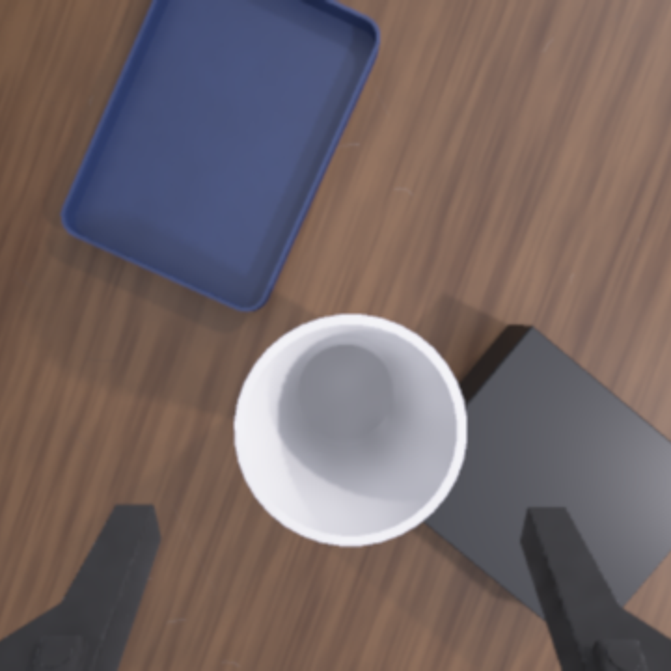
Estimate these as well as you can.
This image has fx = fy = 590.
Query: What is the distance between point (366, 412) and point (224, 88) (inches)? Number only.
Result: 7.2
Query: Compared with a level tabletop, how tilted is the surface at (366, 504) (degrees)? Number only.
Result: 84
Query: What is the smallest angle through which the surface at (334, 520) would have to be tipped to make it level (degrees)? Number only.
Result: 84
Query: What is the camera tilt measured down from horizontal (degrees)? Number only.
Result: 88
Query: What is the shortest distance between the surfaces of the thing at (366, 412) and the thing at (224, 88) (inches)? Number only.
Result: 1.3
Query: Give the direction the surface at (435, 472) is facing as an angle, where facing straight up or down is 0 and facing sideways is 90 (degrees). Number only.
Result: 83
